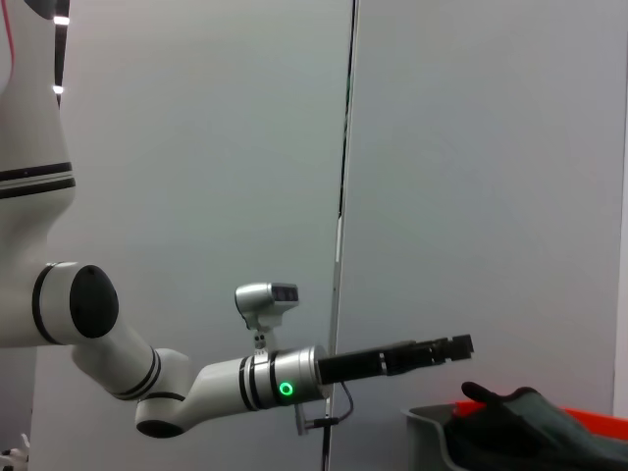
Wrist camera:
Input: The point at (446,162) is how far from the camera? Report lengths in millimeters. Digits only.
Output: 818
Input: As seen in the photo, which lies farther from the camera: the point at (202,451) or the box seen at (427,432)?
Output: point at (202,451)
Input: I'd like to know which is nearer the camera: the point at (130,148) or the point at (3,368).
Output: point at (130,148)
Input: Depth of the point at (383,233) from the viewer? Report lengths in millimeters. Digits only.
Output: 805
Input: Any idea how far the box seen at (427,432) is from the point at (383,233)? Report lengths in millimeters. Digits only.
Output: 280
